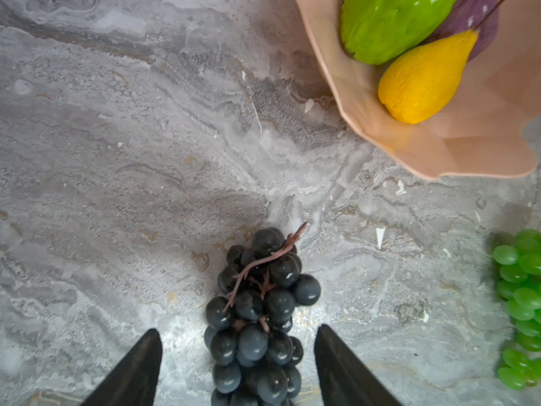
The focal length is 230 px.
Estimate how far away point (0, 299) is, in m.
0.153
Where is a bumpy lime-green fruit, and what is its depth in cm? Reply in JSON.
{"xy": [384, 27], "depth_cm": 16.2}
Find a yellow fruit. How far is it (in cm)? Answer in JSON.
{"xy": [421, 79], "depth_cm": 16.7}
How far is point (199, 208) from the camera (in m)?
0.181
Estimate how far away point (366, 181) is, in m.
0.214
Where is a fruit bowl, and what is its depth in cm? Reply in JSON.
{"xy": [475, 134], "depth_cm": 19.4}
